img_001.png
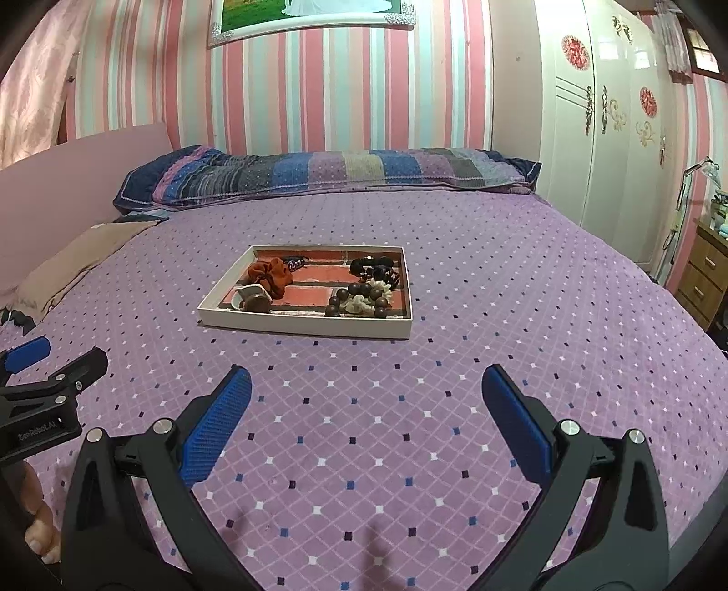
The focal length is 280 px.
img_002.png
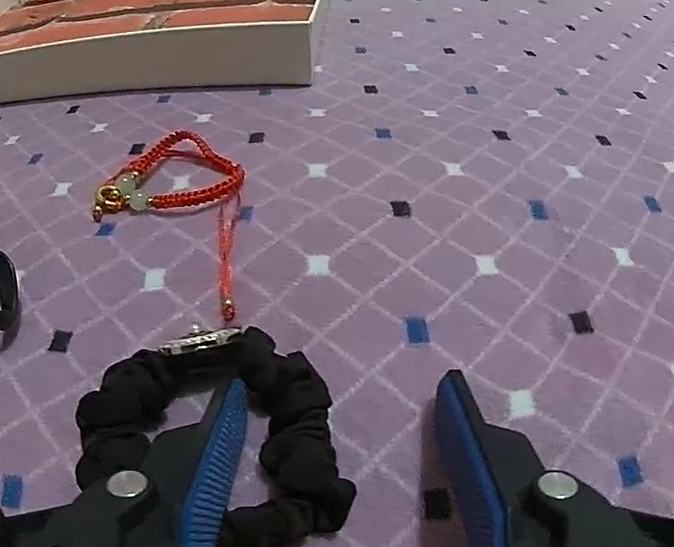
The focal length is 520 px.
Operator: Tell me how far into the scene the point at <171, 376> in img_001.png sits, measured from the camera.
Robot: 310 millimetres.
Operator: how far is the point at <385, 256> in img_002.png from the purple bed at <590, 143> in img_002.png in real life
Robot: 125 millimetres.
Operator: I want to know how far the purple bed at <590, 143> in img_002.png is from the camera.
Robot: 215 millimetres.
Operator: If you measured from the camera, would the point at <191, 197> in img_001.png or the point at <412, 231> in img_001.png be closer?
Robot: The point at <412, 231> in img_001.png.
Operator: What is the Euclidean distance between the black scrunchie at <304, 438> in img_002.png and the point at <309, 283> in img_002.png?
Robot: 60 millimetres.
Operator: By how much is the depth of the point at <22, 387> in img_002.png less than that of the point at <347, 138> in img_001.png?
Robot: 1492 millimetres.
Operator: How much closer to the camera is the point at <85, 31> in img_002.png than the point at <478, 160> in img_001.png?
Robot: 989 millimetres.
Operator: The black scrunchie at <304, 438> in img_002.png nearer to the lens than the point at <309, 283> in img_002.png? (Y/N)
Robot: Y.
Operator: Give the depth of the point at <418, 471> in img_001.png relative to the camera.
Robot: 219 millimetres.
